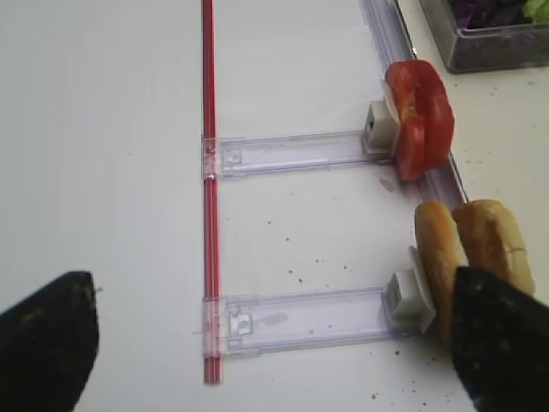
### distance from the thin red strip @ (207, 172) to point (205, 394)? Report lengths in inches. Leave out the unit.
6.6

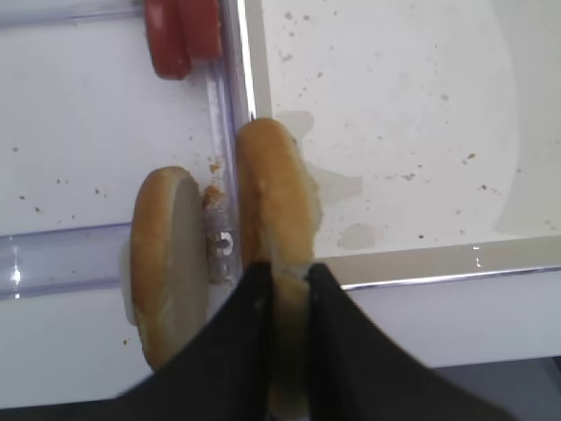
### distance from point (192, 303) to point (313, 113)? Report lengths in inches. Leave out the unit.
4.4

